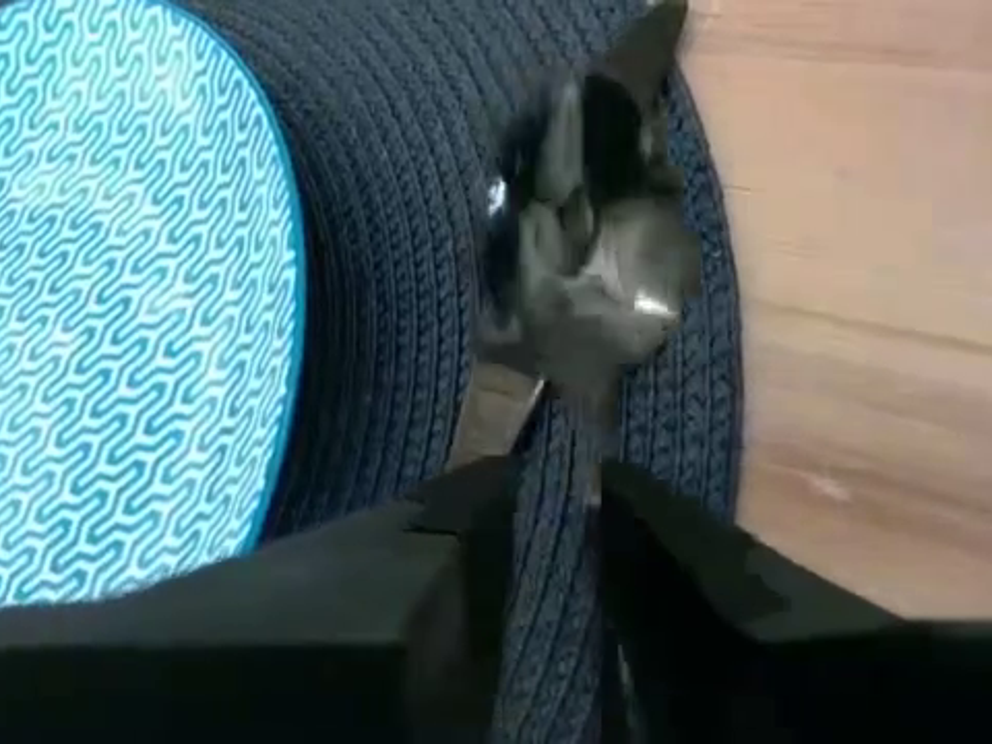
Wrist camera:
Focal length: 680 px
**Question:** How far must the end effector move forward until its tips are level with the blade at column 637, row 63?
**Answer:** 52mm

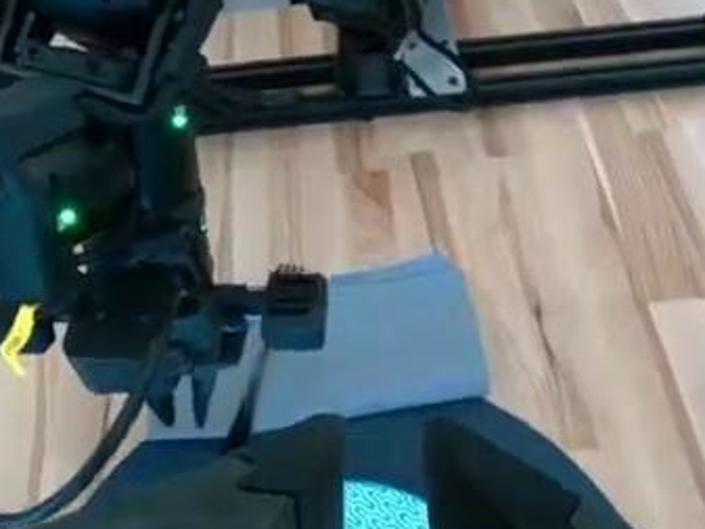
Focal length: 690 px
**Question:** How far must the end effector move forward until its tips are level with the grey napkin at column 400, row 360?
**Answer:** 350mm

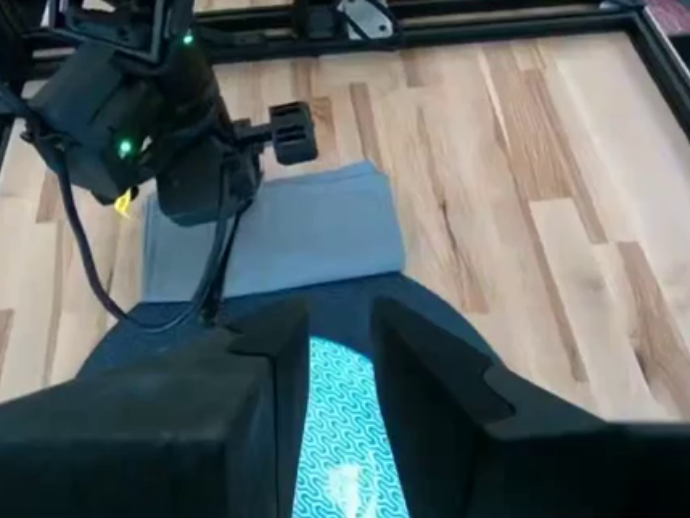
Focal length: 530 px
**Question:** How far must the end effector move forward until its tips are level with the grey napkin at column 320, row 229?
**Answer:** 366mm

